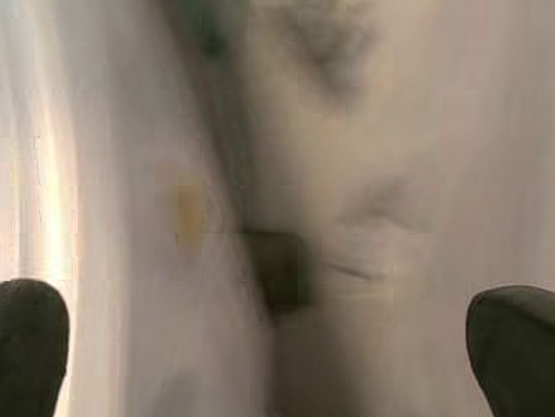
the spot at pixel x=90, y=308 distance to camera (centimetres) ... 18.7
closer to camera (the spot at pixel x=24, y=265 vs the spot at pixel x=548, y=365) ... spot at pixel x=548, y=365
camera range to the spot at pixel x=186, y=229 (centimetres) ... 25.5
